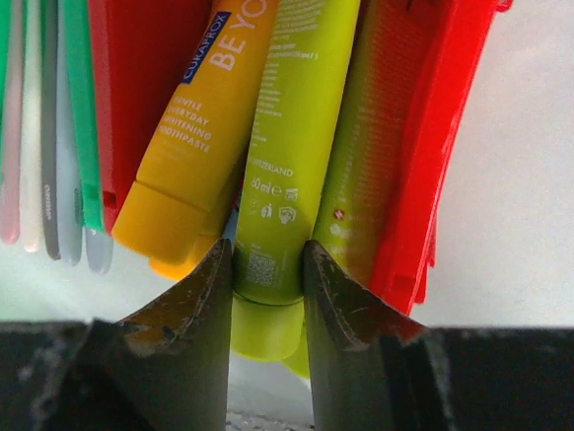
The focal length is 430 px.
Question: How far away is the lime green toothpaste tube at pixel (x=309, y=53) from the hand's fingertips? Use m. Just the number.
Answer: 0.066

